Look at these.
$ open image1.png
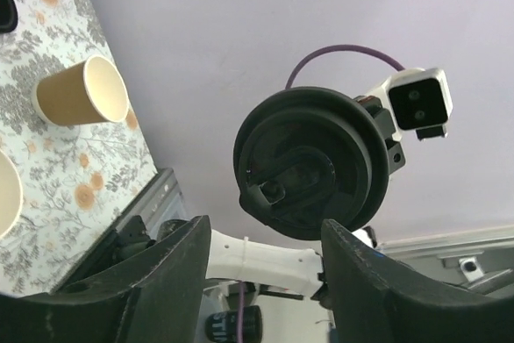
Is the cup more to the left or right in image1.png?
left
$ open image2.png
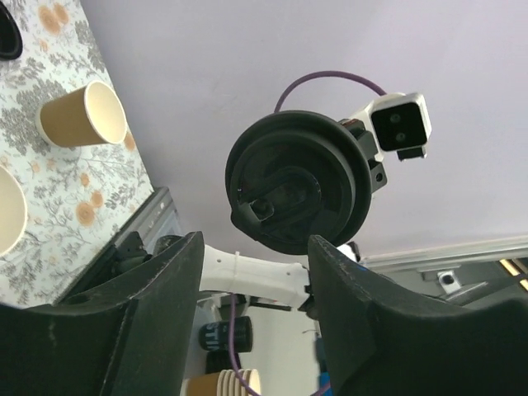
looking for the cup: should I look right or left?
left
